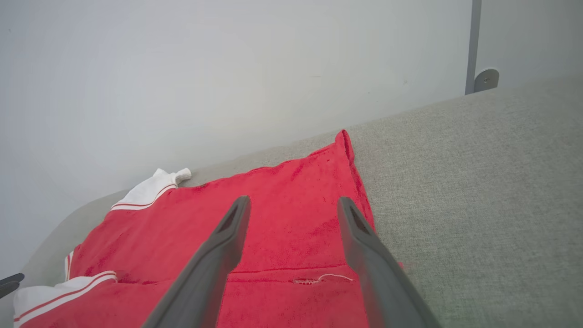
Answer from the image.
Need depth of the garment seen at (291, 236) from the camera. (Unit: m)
0.208m
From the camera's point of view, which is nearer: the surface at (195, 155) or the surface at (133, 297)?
the surface at (133, 297)
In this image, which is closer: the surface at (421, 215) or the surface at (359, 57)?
the surface at (421, 215)
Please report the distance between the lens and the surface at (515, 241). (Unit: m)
0.142m
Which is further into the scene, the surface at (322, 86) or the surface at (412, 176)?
the surface at (322, 86)
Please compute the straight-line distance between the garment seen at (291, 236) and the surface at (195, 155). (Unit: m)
0.479m
